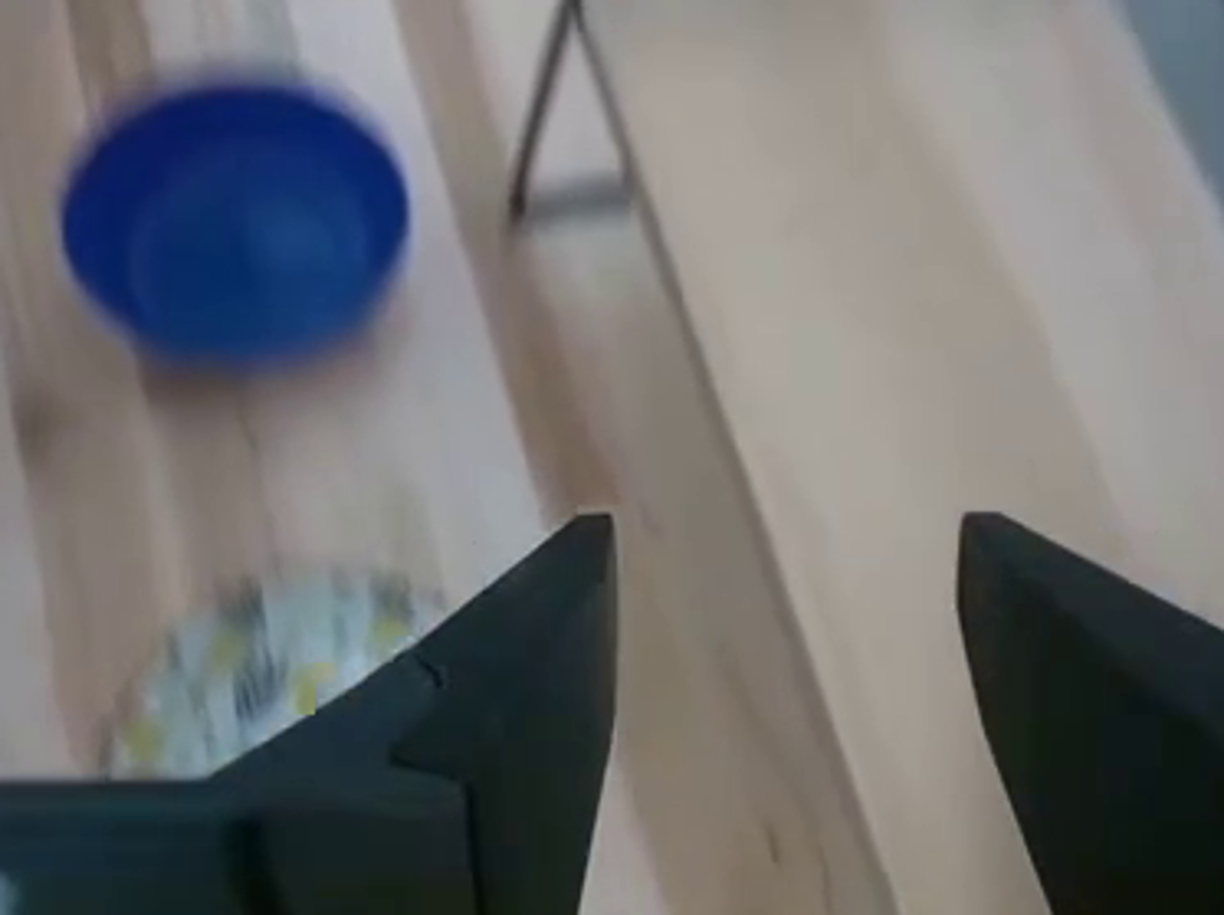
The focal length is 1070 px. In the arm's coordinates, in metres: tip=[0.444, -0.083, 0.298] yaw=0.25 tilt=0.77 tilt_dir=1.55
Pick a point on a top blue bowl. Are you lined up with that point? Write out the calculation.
Top blue bowl: pixel (234, 201)
Going straight down, the gripper lands at: (501, 719)
Error right in the picture ≈ -0.122 m
Error up in the picture ≈ 0.200 m
Picture right, in the arm's axes = (cos(yaw), sin(yaw)) = (cos(0.25), sin(0.25)) = (0.969, 0.247)
Picture up, in the arm's axes = (-sin(yaw), cos(yaw)) = (-0.247, 0.969)
Move = error right × picture right + error up × picture up = -0.122 × (0.969, 0.247) + 0.200 × (-0.247, 0.969) = (-0.168, 0.164) m
Target = tip + move = (0.444, -0.083) + (-0.168, 0.164) = (0.276, 0.081) m
Length of the move = √((-0.168)² + 0.164²) = 0.235 m
Lined up (within 0.02 m)? 0.235 ≥ 0.02, so no
